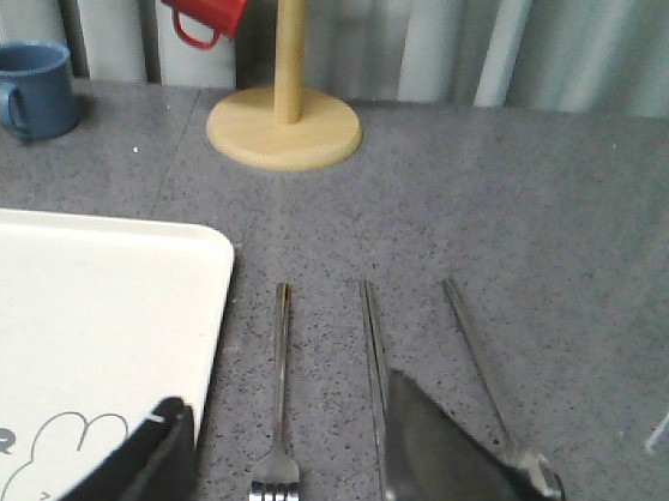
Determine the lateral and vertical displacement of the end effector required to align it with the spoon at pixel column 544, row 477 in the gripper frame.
In the wrist camera view, aligning the jaws with the spoon at pixel column 544, row 477 takes a move of 134 mm to the right and 139 mm down.
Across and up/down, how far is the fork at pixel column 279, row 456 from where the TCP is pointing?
The alignment correction needed for the fork at pixel column 279, row 456 in the gripper's frame is 5 mm to the left and 124 mm down.
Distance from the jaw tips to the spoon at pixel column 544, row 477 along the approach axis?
For the fingertips to be even with the spoon at pixel column 544, row 477, the arm must advance 159 mm.
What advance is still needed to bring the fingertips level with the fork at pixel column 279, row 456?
Along the tool axis, the fork at pixel column 279, row 456 sits beyond the tool tip by 155 mm.
